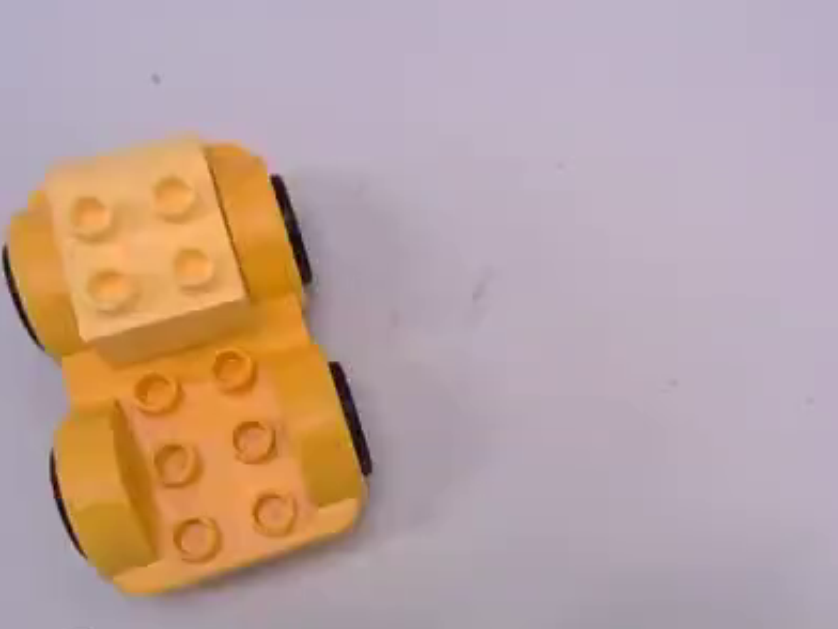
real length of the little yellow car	89 mm
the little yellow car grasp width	51 mm
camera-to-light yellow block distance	166 mm
